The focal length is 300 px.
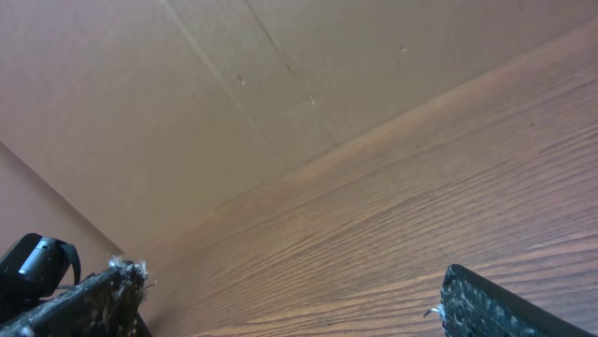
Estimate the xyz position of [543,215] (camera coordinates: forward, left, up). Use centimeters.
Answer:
(26.1, -21.5, -4.2)

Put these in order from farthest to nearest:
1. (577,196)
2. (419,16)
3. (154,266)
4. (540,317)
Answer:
(154,266)
(419,16)
(577,196)
(540,317)

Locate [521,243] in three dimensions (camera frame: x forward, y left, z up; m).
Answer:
(0.253, -0.190, -0.065)

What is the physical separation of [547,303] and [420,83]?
429 millimetres

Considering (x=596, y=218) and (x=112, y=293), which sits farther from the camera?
(x=596, y=218)

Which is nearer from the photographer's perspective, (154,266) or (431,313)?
(431,313)

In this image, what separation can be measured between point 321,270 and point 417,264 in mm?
121

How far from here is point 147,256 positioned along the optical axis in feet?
2.744

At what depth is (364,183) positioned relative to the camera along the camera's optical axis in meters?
0.472

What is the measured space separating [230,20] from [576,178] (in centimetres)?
55.5

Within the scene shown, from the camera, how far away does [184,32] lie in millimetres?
589

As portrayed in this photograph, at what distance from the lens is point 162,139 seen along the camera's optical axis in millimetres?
725

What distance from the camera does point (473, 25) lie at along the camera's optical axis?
1.625 ft

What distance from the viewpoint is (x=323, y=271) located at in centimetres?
37.2

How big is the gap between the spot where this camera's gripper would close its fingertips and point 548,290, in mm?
225

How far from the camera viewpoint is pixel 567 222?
0.245m

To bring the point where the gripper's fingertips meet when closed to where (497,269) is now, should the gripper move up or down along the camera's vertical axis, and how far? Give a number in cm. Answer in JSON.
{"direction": "down", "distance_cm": 5.0}

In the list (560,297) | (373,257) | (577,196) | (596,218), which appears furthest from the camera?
(373,257)

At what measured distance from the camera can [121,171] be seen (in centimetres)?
80.0

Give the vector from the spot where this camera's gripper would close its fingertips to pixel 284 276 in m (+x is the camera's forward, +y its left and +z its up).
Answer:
(0.312, 0.016, -0.112)

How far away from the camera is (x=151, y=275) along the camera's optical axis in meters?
0.701

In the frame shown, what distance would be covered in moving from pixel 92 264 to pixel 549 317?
3.705 ft

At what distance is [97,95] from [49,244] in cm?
42.2

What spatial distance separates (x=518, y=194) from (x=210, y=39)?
21.87 inches

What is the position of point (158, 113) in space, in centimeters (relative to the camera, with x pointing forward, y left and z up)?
(69.2, 31.6, 12.2)

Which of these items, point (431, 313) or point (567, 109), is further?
point (567, 109)

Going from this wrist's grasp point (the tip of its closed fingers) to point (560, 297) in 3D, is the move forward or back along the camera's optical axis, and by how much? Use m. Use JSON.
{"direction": "forward", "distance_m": 0.114}
